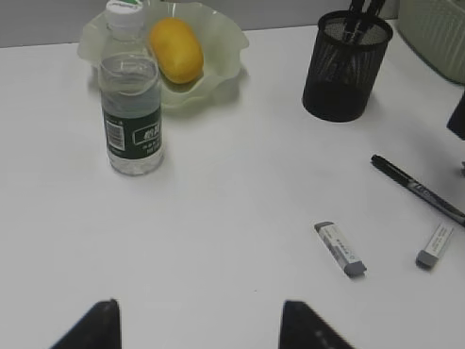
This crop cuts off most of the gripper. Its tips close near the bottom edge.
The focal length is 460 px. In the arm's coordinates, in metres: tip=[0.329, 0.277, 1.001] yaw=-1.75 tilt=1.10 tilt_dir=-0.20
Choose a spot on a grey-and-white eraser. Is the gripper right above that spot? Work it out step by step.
Grey-and-white eraser: pixel (430, 255)
Where the gripper would land: below the image
Offset right in the image ≈ 0.221 m
Offset up in the image ≈ 0.194 m
Image right, in the arm's axes = (cos(yaw), sin(yaw)) = (cos(-1.75), sin(-1.75)) = (-0.178, -0.984)
Image up, in the arm's axes = (-sin(yaw), cos(yaw)) = (0.984, -0.178)
Move = offset right × image right + offset up × image up = 0.221 × (-0.178, -0.984) + 0.194 × (0.984, -0.178) = (0.152, -0.252) m
Target = tip + move = (0.329, 0.277) + (0.152, -0.252) = (0.481, 0.025) m
Distance to move = √(0.152² + (-0.252)²) = 0.294 m
Lined up (within 0.02 m)? 0.294 ≥ 0.02, so no
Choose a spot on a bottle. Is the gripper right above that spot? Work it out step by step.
Bottle: pixel (128, 71)
Where the gripper would land: below the image
Offset right in the image ≈ -0.052 m
Offset up in the image ≈ 0.307 m
Image right, in the arm's axes = (cos(yaw), sin(yaw)) = (cos(-1.75), sin(-1.75)) = (-0.178, -0.984)
Image up, in the arm's axes = (-sin(yaw), cos(yaw)) = (0.984, -0.178)
Move = offset right × image right + offset up × image up = -0.052 × (-0.178, -0.984) + 0.307 × (0.984, -0.178) = (0.311, -0.003) m
Target = tip + move = (0.329, 0.277) + (0.311, -0.003) = (0.640, 0.274) m
Distance to move = √(0.311² + (-0.003)²) = 0.311 m
Lined up (within 0.02 m)? 0.311 ≥ 0.02, so no
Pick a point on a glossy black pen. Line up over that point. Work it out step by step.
Glossy black pen: pixel (390, 170)
Where the gripper would land: below the image
Offset right in the image ≈ 0.219 m
Offset up in the image ≈ 0.308 m
Image right, in the arm's axes = (cos(yaw), sin(yaw)) = (cos(-1.75), sin(-1.75)) = (-0.178, -0.984)
Image up, in the arm's axes = (-sin(yaw), cos(yaw)) = (0.984, -0.178)
Move = offset right × image right + offset up × image up = 0.219 × (-0.178, -0.984) + 0.308 × (0.984, -0.178) = (0.264, -0.270) m
Target = tip + move = (0.329, 0.277) + (0.264, -0.270) = (0.593, 0.007) m
Distance to move = √(0.264² + (-0.270)²) = 0.378 m
Lined up to begin with (within 0.02 m)? 0.378 ≥ 0.02, so no
